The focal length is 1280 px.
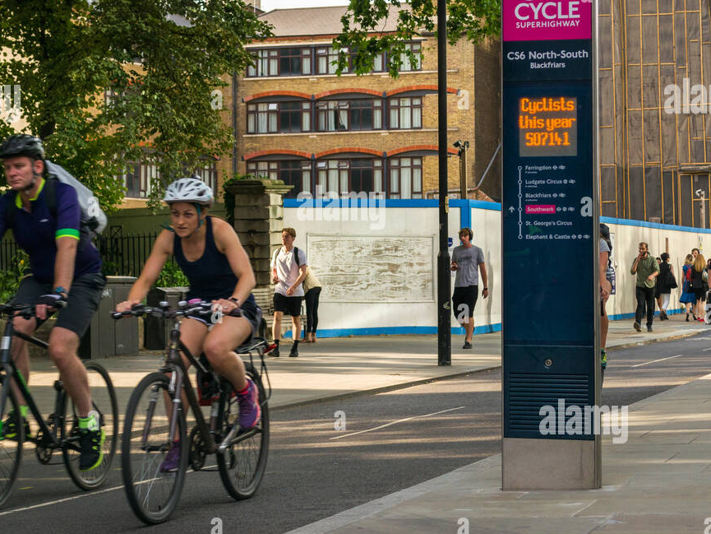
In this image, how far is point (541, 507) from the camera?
6.94m

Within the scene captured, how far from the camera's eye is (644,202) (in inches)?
2680

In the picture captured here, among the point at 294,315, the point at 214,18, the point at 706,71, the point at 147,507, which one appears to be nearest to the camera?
the point at 147,507

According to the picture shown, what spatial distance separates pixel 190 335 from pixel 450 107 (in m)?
57.5

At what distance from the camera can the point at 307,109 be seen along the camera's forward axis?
6959 cm

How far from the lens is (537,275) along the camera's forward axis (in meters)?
7.43

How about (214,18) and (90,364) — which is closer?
(90,364)

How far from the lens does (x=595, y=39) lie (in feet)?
24.0

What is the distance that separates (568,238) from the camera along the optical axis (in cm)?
738

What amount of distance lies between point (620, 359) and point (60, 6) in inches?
608

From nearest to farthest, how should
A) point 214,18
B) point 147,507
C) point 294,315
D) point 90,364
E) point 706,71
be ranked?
point 147,507 → point 90,364 → point 294,315 → point 214,18 → point 706,71

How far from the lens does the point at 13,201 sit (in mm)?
7457

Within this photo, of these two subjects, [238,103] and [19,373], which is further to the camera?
[238,103]

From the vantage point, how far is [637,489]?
7412mm

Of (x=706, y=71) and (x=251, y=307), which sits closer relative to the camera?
(x=251, y=307)

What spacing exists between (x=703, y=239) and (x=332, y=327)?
27.2 metres

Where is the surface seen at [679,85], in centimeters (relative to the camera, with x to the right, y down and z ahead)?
(1712, -960, 6780)

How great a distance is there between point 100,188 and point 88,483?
2367 centimetres

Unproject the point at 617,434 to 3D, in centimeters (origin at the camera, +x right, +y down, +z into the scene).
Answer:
(208, 132, 1020)

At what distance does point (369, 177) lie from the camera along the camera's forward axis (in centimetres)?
6819

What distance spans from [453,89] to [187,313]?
5914 cm

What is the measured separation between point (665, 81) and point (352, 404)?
5772cm

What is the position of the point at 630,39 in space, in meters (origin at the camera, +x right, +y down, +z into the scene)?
(14.64, -12.15, 68.35)
